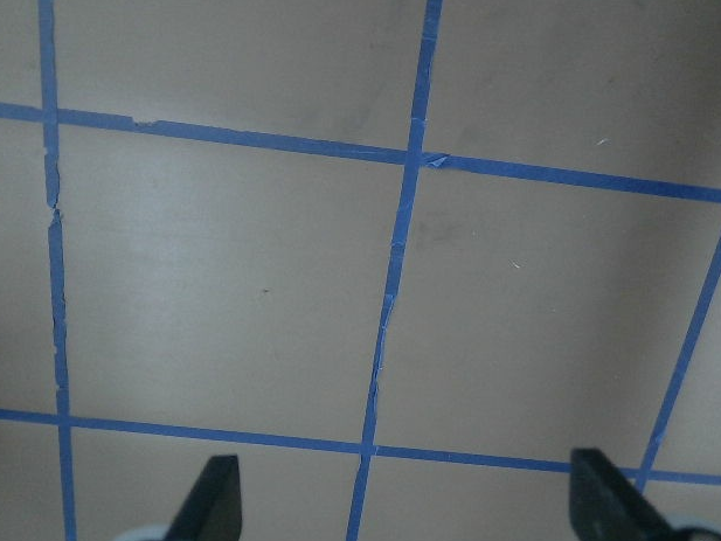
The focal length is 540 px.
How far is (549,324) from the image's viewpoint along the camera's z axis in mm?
411

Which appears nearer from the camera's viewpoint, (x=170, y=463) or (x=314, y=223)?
(x=314, y=223)

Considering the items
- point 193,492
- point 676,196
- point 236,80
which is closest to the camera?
point 193,492

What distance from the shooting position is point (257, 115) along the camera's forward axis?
0.359 meters

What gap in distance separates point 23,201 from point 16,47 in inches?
3.95

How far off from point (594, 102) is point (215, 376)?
33.6cm

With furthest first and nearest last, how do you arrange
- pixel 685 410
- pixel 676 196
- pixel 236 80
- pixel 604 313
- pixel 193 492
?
pixel 685 410, pixel 604 313, pixel 676 196, pixel 236 80, pixel 193 492

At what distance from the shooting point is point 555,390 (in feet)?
1.410

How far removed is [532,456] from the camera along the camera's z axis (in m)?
0.449

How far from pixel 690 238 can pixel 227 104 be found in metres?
0.339

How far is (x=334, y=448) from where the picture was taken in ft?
1.451

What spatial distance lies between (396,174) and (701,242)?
22.8 centimetres

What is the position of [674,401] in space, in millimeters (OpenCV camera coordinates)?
(252, 105, 435)

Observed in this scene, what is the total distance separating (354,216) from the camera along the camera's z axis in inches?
15.04

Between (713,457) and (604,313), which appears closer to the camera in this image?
(604,313)

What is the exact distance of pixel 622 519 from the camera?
0.115 metres

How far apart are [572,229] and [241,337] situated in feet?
0.836

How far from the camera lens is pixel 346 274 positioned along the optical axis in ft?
1.298

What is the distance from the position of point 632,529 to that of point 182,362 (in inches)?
14.19

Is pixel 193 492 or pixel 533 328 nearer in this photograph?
pixel 193 492

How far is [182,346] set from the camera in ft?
1.349

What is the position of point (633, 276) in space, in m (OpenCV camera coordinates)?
(0.202, 0.004, 0.400)

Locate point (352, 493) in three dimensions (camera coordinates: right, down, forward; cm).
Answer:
(-0.7, 18.8, 45.7)
